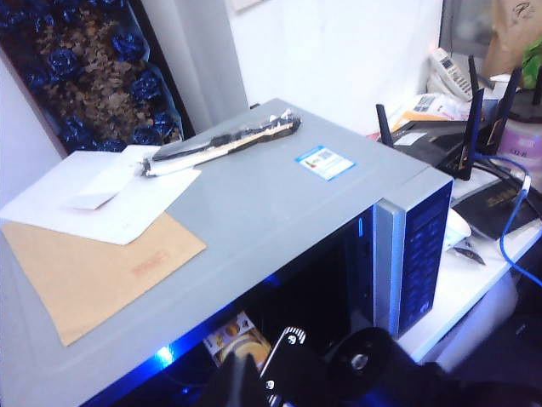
**Say whether the spot at [394, 393] sits closer to the lens than the spot at [373, 196] does.**
Yes

**The spot at [485, 161] is how far from the camera? Measure in inches. Reply in plain English.**
The camera is 30.0 inches from the spot at [485, 161].

**Measure the straight-line distance from the spot at [378, 42] to the spot at [453, 46]. Measure in inches. Reply in plain English.**
Approximately 17.2 inches.

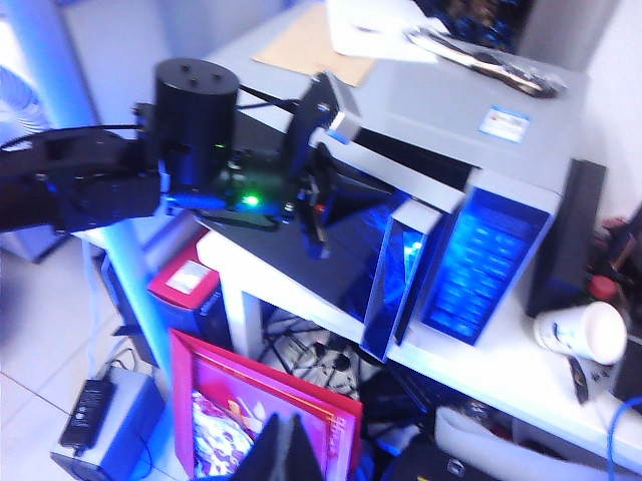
**Say whether the spot at [444, 135] sits closer to the lens than the spot at [215, 18] does.**
Yes

**The spot at [250, 222] is how far from the camera? Measure in inches. Reply in plain English.**
The camera is 16.7 inches from the spot at [250, 222].

**Measure the straight-line distance from the spot at [215, 18] to the spot at [366, 377]. Measure in inches. Reply in plain English.**
Approximately 30.2 inches.

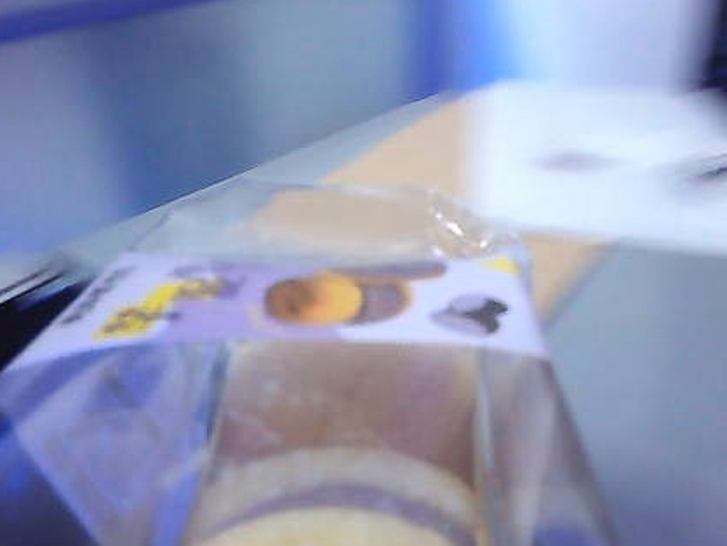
**Say whether the spot at [315, 56] sits closer to the lens than the spot at [475, 32] does.**
Yes

**The spot at [569, 223] is how far from the camera? Measure in inches. Reply in plain English.**
The camera is 13.8 inches from the spot at [569, 223].

**Measure the straight-line distance from the spot at [484, 91] to the spot at [496, 195]. Measure in inches. Reply in plain English.**
Approximately 6.4 inches.

